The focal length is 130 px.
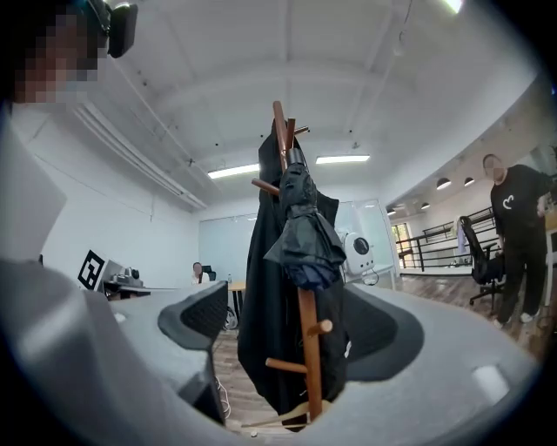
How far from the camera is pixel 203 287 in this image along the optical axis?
67mm

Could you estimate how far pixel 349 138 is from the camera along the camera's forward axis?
2.979 metres

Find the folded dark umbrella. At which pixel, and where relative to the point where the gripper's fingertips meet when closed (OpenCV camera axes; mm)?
(305,236), offset (43, -29, 81)

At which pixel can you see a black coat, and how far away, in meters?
(257, 332), 0.280 meters

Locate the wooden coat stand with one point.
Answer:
(306,349)

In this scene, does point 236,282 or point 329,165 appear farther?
point 329,165

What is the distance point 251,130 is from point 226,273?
3443 mm

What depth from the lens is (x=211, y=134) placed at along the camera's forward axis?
2.484m

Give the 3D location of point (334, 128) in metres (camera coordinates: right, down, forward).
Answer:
(1.330, -2.220, 2.700)

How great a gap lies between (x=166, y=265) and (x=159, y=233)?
72.3 centimetres

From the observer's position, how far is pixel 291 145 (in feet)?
0.986

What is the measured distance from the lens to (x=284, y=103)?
6.825 feet

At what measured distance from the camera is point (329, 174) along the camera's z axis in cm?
369.7

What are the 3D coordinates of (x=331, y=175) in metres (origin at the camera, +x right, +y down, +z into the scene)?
(1.538, -1.329, 3.706)

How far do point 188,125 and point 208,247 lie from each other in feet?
9.802

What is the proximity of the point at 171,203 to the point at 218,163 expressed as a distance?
1.618 metres

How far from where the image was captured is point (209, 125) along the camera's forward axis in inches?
88.56

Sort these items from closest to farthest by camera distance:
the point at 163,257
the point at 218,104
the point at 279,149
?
the point at 279,149, the point at 218,104, the point at 163,257

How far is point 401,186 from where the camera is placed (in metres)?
2.704

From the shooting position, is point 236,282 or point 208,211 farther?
point 208,211
